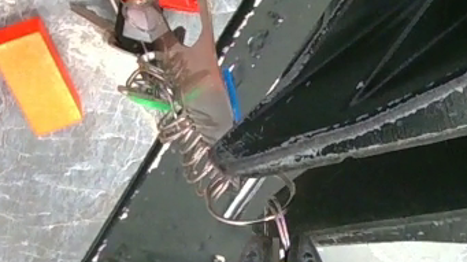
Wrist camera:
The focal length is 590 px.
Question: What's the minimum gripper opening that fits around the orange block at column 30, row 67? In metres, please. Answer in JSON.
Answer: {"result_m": 0.027}

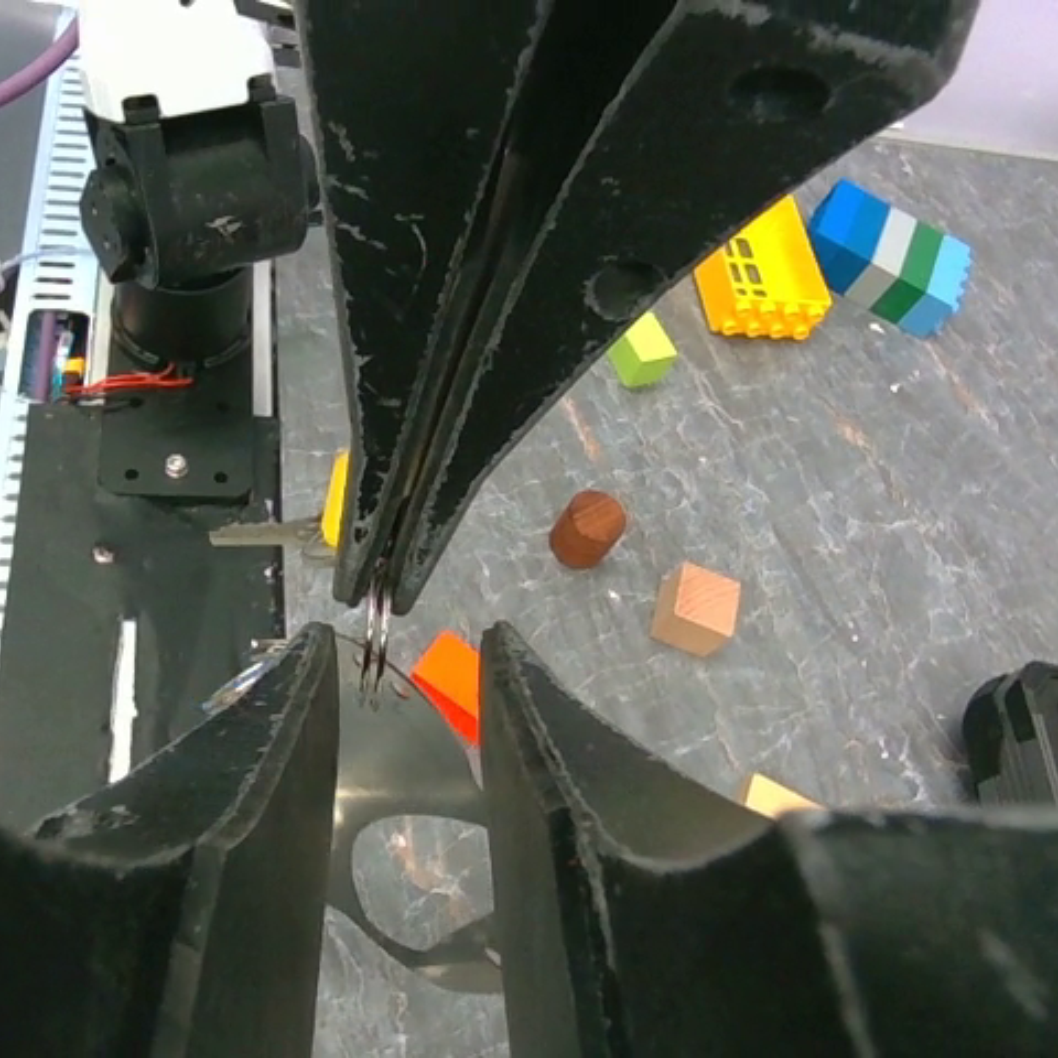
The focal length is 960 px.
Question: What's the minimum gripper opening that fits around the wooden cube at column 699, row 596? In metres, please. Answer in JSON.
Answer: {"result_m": 0.036}

